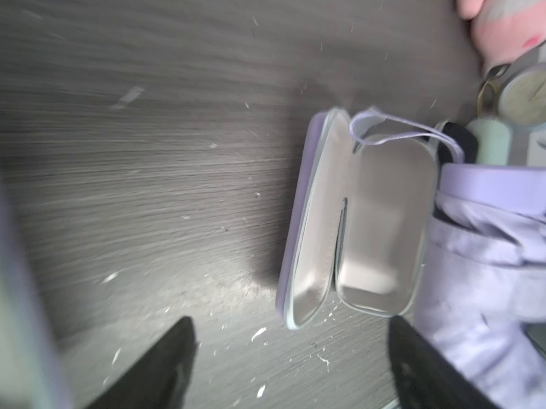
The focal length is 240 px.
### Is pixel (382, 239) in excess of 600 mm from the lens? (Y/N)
N

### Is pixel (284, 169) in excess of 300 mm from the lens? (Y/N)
N

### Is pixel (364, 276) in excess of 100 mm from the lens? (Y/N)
Y

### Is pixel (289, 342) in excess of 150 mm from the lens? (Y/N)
Y

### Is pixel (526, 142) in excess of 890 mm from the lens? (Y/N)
N

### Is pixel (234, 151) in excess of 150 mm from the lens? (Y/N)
Y

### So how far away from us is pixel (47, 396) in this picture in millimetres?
165 mm

